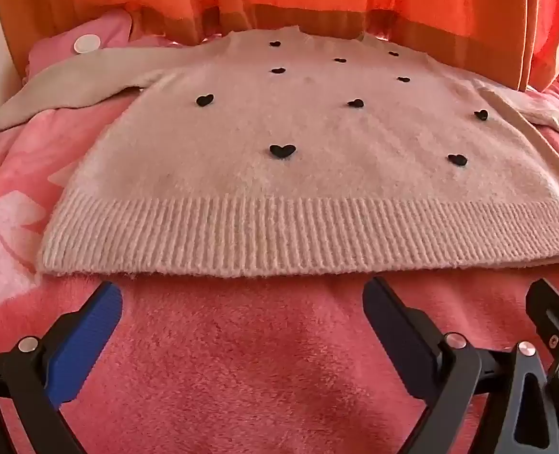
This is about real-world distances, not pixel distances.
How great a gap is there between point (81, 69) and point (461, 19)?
66.2cm

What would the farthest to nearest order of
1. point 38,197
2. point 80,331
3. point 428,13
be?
1. point 428,13
2. point 38,197
3. point 80,331

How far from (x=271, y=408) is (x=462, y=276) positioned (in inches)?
4.75

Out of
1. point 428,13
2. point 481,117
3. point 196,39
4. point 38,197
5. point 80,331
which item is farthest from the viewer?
point 196,39

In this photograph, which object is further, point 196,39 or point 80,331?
point 196,39

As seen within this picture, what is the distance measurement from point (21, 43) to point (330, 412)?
2.513 ft

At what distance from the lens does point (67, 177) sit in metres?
0.20

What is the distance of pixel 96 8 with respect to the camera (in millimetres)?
361

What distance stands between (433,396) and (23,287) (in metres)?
0.20

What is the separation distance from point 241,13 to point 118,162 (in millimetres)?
419

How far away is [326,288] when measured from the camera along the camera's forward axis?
5.51 inches

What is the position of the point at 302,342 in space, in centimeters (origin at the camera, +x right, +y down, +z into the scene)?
(1.1, 5.0, 12.1)

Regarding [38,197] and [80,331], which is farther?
[38,197]

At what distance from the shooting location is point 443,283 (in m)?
0.14

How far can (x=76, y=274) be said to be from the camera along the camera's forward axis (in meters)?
0.14

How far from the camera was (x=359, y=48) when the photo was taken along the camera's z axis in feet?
1.32

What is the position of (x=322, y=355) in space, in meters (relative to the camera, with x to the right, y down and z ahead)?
(0.019, 0.055, 0.117)

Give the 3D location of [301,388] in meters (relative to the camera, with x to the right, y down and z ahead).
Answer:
(0.011, 0.066, 0.108)

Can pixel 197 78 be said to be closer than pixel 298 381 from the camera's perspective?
No

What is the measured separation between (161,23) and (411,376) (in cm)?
60.6

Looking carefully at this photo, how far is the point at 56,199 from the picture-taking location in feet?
0.60

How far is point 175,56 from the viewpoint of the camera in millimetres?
396

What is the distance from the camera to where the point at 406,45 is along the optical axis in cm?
43.7
